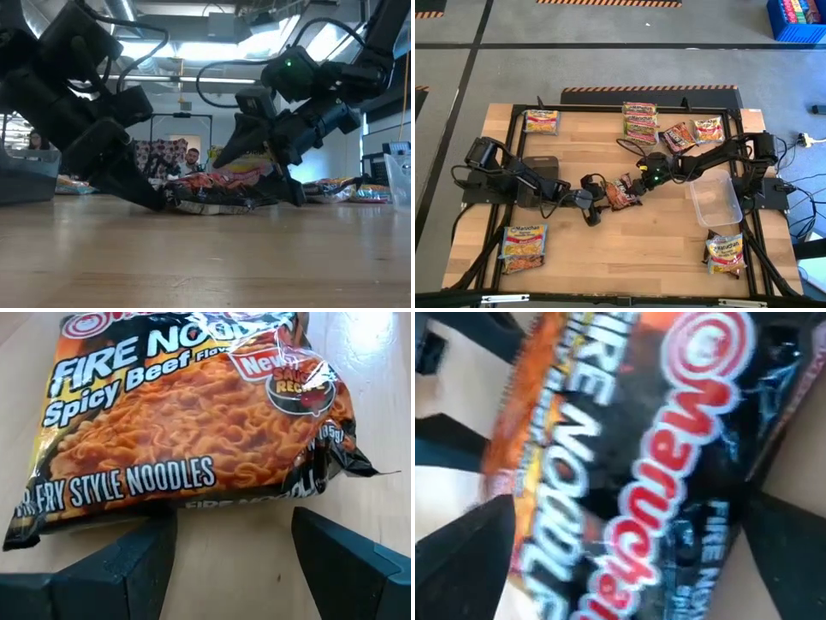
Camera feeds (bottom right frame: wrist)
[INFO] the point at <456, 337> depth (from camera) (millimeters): 280
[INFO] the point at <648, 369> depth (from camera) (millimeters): 91
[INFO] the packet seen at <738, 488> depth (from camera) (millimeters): 92
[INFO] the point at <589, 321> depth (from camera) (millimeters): 104
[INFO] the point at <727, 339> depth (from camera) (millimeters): 82
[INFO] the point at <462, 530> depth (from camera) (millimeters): 77
